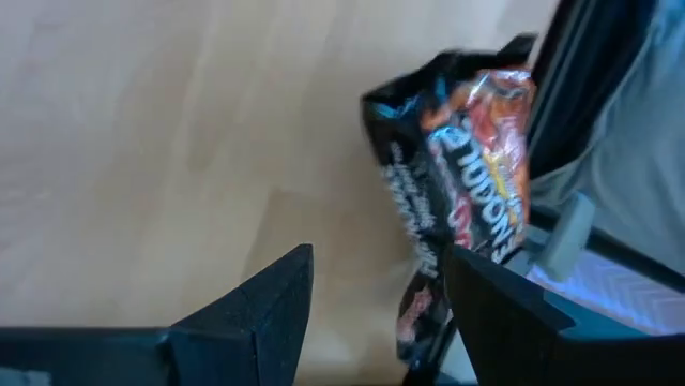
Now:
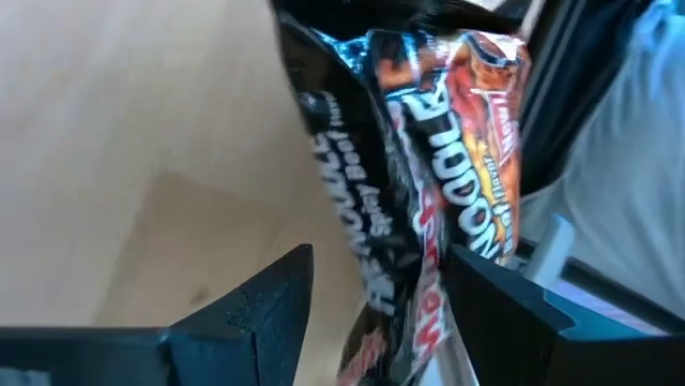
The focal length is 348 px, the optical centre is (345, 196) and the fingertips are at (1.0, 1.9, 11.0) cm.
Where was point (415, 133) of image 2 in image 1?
[449, 157]
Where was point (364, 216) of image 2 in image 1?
[416, 214]
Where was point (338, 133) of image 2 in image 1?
[399, 165]
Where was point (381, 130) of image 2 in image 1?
[426, 161]
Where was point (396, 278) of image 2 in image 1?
[438, 254]
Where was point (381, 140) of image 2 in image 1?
[426, 168]
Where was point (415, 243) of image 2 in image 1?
[449, 233]
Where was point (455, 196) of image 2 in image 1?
[478, 197]
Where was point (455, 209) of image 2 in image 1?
[478, 206]
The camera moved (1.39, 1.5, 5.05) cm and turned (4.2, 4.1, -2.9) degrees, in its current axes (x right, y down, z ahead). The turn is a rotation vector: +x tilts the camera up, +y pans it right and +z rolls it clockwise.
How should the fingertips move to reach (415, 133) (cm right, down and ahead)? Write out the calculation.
Match in image 1: (449, 157)
Lens distortion: small
Corrected for the turn = (449, 157) rotated by (-4.2, -4.1, 2.9) degrees = (423, 188)
Shift in y = 188 - 133 = 55 px
Pixels from centre = 188 - 196 = -8 px
Depth = (focal length × move down - pixels from centre × move ahead) / shift = (348 × 1.5 - (-8) × 5.05) / 55 = (522 - (-40.4)) / 55 = 562.4 / 55 = 10.2 cm
Right of the camera = (x - centre x) × depth / focal length = (415 - 345) × 10.2 / 348 = 2.1 cm
Down from the camera = (y - centre y) × depth / focal length = (133 - 196) × 10.2 / 348 = -1.8 cm
From the fingertips = (right, down, depth) - fingertips = (2.1, -1.8, 10.2) - (1.0, 1.9, 11.0) = (1.1, -3.7, -0.8) cm
Between the fingers? no
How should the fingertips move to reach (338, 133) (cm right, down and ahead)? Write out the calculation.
Match in image 1: (399, 165)
Lens distortion: small
Corrected for the turn = (399, 165) rotated by (-4.2, -4.1, 2.9) degrees = (374, 193)
Shift in y = 193 - 133 = 60 px
Pixels from centre = 193 - 196 = -3 px
Depth = (focal length × move down - pixels from centre × move ahead) / shift = (348 × 1.5 - (-3) × 5.05) / 60 = (522 - (-15.15)) / 60 = 537.15 / 60 = 9.0 cm
Right of the camera = (x - centre x) × depth / focal length = (338 - 345) × 9.0 / 348 = -0.2 cm
Down from the camera = (y - centre y) × depth / focal length = (133 - 196) × 9.0 / 348 = -1.6 cm
From the fingertips = (right, down, depth) - fingertips = (-0.2, -1.6, 9.0) - (1.0, 1.9, 11.0) = (-1.2, -3.5, -2.0) cm
Between the fingers? no
